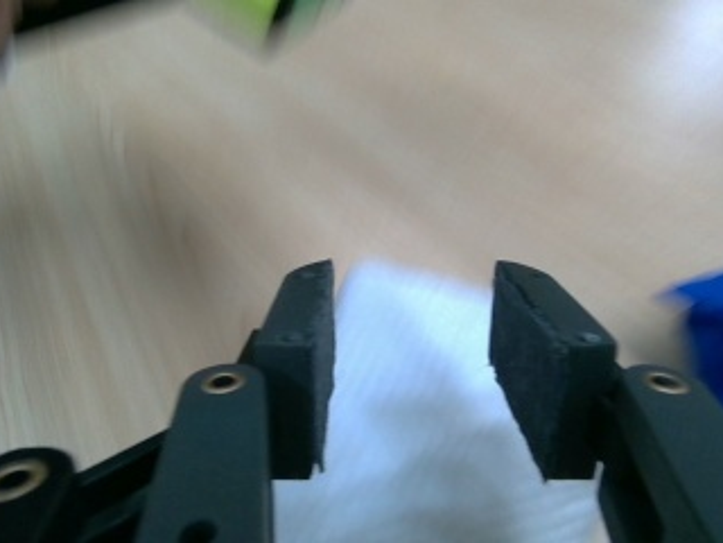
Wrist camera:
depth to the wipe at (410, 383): 14.9 cm
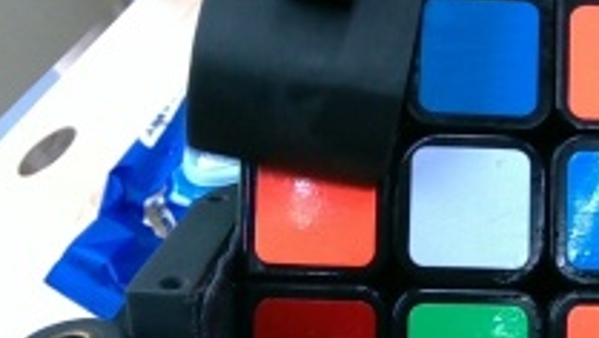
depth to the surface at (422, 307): 7.9 cm
